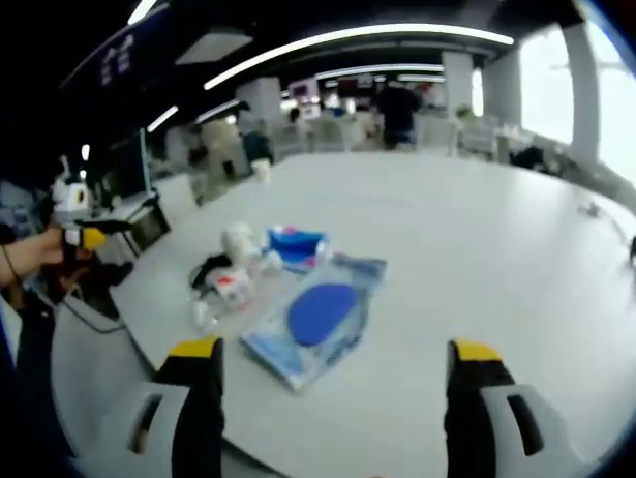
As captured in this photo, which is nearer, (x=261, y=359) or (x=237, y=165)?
(x=261, y=359)

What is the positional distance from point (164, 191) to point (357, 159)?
1.795 metres

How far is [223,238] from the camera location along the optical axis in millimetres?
388

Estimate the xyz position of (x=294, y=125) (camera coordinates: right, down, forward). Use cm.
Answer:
(-33.6, -151.6, 266.4)

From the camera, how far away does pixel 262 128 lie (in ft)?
11.097

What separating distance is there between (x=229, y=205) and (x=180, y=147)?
4.716 m

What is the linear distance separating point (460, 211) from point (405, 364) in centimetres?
41.1

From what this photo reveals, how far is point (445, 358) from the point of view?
197 millimetres

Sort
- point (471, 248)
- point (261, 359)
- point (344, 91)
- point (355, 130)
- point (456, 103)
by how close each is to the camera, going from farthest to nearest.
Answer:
point (456, 103) > point (344, 91) > point (355, 130) > point (471, 248) > point (261, 359)

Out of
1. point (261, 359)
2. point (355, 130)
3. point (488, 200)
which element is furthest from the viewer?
point (355, 130)

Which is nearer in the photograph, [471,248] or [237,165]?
[471,248]

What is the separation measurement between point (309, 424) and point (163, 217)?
964mm

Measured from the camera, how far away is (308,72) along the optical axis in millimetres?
4381

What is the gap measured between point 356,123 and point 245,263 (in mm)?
2540

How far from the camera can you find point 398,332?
24.5cm

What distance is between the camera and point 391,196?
0.573 metres

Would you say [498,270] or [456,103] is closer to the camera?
[498,270]

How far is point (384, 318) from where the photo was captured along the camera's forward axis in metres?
0.268

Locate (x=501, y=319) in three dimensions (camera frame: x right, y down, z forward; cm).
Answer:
(25.1, 11.0, 21.0)

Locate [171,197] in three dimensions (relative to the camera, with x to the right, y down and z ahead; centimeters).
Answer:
(-142.3, -41.1, 175.8)

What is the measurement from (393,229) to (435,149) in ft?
6.357

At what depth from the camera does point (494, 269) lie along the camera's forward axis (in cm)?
28.5

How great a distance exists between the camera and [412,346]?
0.735 ft
